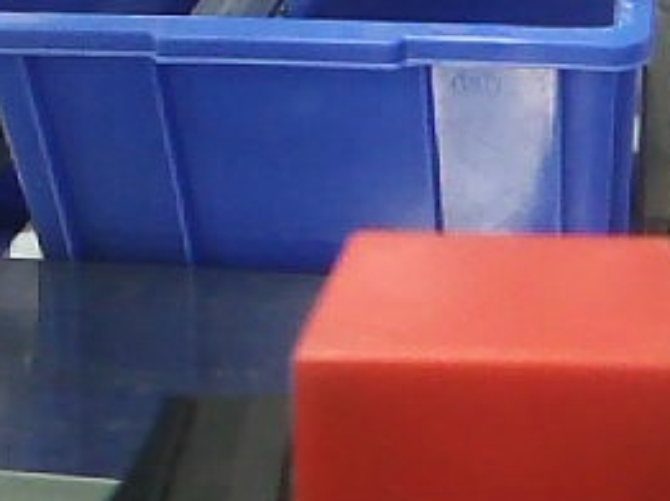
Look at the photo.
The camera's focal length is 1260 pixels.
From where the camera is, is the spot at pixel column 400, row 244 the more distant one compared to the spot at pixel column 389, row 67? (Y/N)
N
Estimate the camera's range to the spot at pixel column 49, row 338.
62.4 cm
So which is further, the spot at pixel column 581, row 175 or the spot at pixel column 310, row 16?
the spot at pixel column 310, row 16
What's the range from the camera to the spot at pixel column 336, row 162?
64.1 cm
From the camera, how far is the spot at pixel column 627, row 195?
63.8 cm
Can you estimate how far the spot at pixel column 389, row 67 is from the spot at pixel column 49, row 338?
20.3 cm
